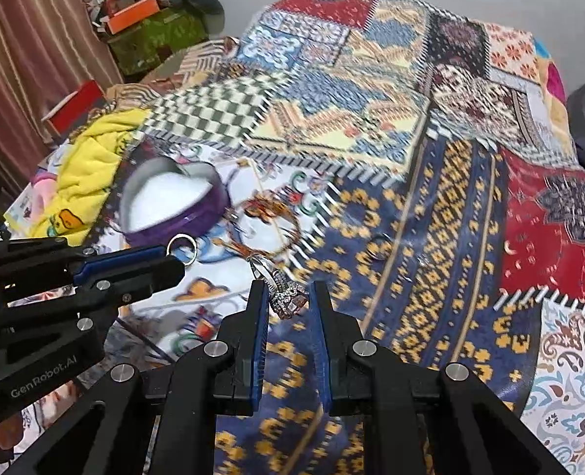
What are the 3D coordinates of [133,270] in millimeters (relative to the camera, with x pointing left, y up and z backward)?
(81, -18, -140)

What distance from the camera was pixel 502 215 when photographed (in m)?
0.21

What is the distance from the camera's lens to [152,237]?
226 mm

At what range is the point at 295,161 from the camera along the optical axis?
27.7 cm

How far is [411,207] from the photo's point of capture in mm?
230

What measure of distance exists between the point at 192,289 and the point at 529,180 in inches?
11.77

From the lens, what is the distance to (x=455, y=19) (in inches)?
20.32

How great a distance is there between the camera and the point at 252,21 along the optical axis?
591mm

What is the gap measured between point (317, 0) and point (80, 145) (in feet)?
2.07

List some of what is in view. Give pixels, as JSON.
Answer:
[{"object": "jeweled silver ring", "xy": [288, 297]}]

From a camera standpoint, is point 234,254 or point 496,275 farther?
point 234,254

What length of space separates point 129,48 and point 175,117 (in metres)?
1.48

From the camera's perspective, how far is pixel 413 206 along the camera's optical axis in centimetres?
23.0

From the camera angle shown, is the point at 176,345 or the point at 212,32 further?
the point at 212,32

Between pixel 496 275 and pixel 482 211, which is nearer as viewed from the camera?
pixel 496 275

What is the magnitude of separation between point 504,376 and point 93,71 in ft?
6.71

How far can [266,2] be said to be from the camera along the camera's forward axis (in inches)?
48.89

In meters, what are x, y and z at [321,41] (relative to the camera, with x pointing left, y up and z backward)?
(-0.066, 0.414, -0.546)
